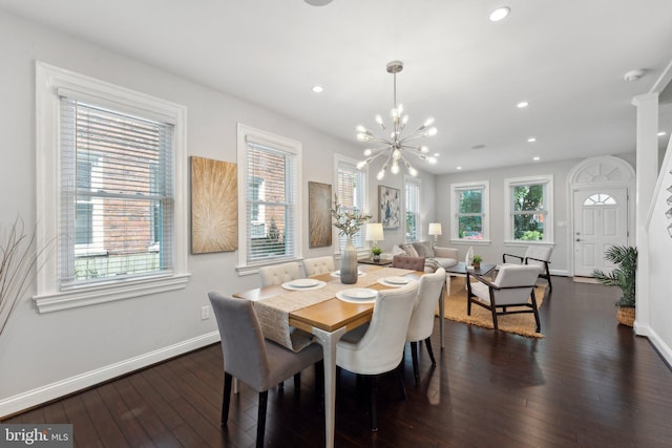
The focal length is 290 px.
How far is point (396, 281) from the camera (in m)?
2.669
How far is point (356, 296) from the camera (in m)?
2.172
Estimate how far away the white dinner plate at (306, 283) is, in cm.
259.2
